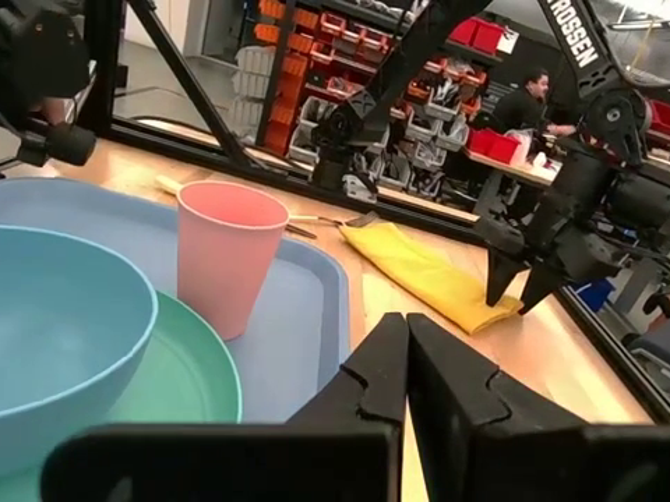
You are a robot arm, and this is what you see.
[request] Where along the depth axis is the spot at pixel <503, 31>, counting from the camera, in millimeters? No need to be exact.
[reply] About 1985 mm.
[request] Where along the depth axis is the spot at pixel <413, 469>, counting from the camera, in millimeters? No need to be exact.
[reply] About 288 mm.
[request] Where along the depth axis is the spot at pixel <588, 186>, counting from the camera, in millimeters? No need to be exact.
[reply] About 459 mm.
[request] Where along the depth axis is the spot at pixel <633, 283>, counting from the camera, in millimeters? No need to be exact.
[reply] About 2827 mm.
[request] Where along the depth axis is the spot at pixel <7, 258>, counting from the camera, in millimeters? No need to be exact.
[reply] About 265 mm.
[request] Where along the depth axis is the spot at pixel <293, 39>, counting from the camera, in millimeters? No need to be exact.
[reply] About 2202 mm.
